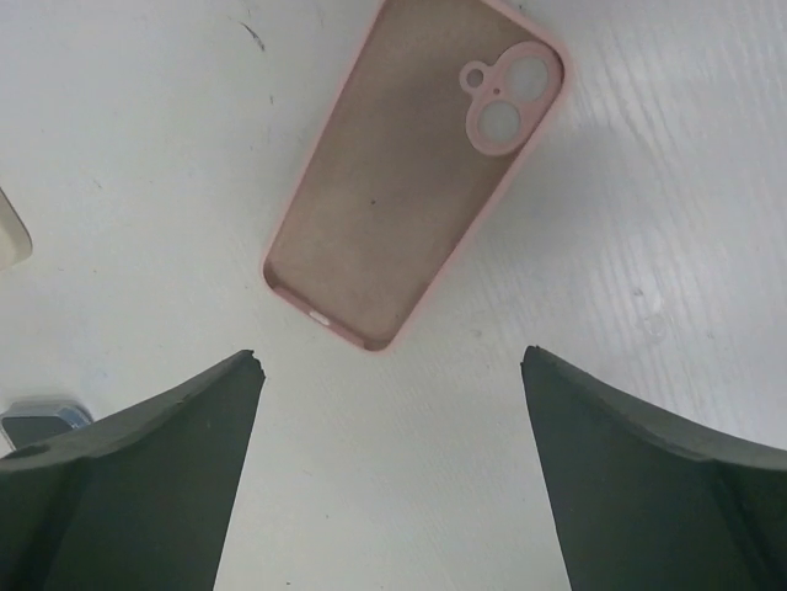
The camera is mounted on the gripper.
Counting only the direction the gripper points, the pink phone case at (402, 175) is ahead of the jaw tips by 3.4 in.
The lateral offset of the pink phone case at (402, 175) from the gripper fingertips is 0.2 in to the right.
